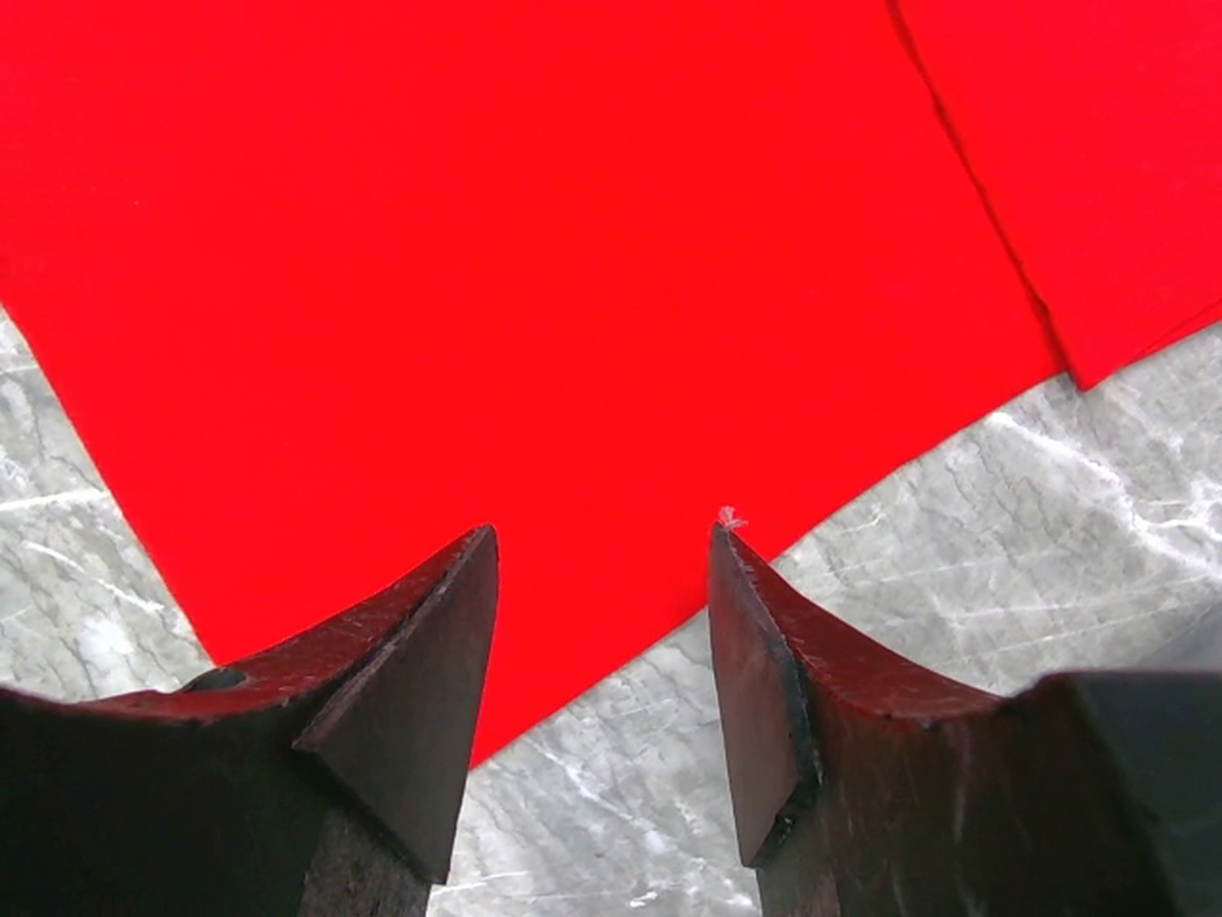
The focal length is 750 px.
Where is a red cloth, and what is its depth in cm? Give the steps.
Location: (375, 277)
Endpoints: (52, 379), (1041, 379)
Apparent span = 1041 - 52 = 989 px
Physical span ≈ 31.1 cm
Distance = focal length × physical span / apparent span = 750 × 31.1 / 989 = 23.6 cm
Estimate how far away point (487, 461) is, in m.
0.236
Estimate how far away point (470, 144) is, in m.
0.229
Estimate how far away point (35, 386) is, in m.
0.230
